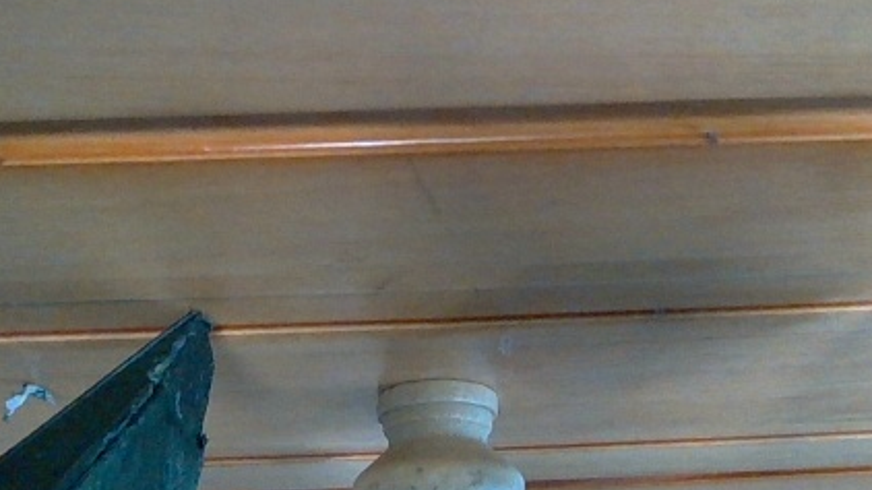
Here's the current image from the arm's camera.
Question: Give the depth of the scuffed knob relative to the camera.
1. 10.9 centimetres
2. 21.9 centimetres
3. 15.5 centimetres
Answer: 1.

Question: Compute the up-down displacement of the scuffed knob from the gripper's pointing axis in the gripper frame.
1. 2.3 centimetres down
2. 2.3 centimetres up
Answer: 1.

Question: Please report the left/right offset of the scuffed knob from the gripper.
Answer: 1.1 centimetres to the left

